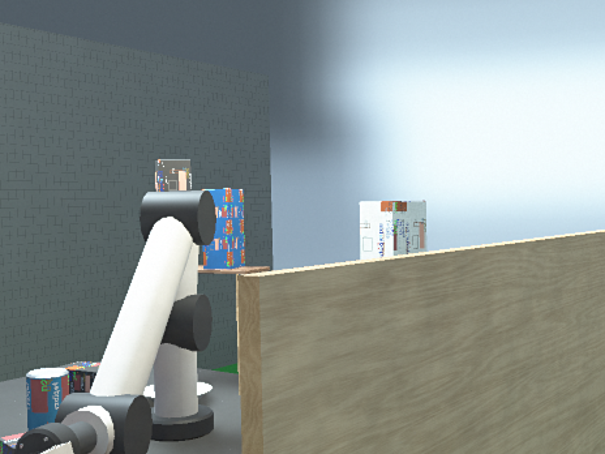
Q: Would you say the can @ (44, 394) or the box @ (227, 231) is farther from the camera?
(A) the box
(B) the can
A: A
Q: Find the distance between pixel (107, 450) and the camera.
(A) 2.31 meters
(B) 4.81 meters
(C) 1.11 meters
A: C
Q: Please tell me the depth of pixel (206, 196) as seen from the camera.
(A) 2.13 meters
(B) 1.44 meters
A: B
